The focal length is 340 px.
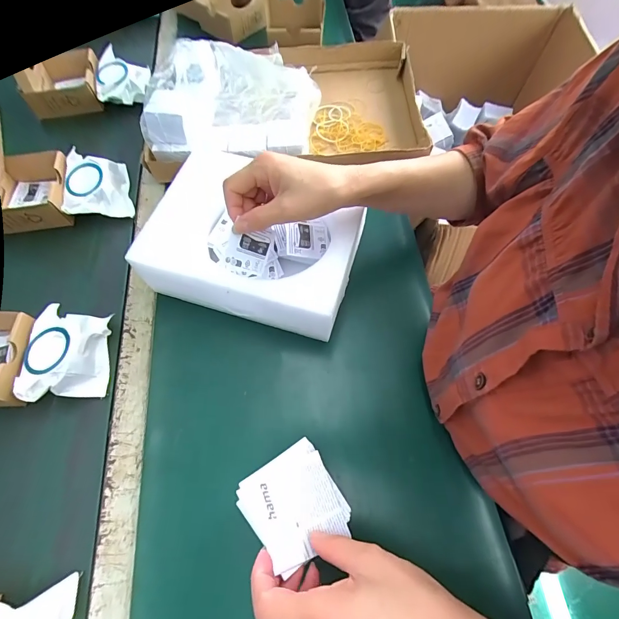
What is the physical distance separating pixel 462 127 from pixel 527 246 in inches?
27.84

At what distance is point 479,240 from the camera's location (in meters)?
0.320

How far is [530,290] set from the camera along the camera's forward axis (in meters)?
0.233

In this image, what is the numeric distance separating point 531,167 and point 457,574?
0.359 meters

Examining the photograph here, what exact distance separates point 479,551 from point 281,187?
382 millimetres

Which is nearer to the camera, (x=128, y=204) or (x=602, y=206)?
(x=602, y=206)

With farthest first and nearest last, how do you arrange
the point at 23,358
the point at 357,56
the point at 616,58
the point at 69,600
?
the point at 357,56 > the point at 23,358 > the point at 69,600 > the point at 616,58

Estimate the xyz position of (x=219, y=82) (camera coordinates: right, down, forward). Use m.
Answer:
(-0.138, -0.348, 0.525)

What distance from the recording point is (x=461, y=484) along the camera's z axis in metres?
0.345

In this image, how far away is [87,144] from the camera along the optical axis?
2.028ft

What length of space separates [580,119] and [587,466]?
235 millimetres

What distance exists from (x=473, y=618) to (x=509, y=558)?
0.130 metres

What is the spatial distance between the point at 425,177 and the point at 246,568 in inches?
17.25

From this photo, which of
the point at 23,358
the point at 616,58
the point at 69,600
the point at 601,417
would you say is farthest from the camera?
the point at 23,358

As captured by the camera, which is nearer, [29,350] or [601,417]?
[601,417]

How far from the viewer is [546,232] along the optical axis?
0.773ft

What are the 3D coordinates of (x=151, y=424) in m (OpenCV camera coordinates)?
(-0.172, 0.125, 0.372)

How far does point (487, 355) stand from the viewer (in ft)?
0.843

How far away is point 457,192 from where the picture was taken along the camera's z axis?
0.384 metres

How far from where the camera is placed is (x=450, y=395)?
0.298 meters

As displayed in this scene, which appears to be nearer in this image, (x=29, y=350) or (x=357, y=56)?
(x=29, y=350)

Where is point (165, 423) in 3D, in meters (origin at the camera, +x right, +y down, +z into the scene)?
(-0.156, 0.124, 0.372)

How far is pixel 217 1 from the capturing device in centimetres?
61.9
